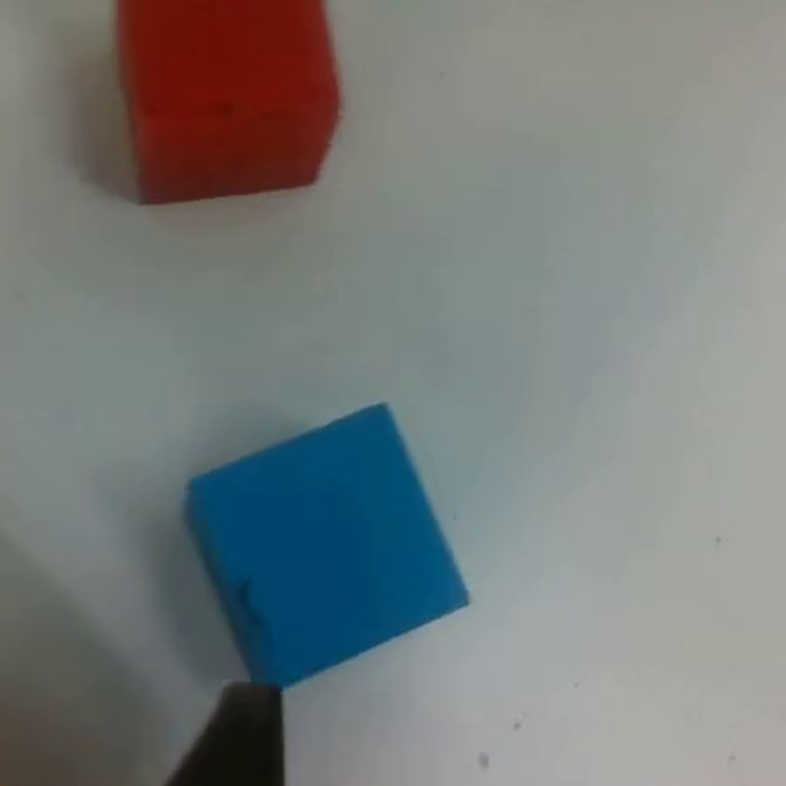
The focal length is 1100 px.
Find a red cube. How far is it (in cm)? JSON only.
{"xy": [228, 93], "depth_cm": 25.4}
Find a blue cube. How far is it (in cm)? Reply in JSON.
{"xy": [326, 544], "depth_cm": 24.2}
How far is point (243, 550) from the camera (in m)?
0.240
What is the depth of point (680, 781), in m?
0.289
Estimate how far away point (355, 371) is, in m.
0.298
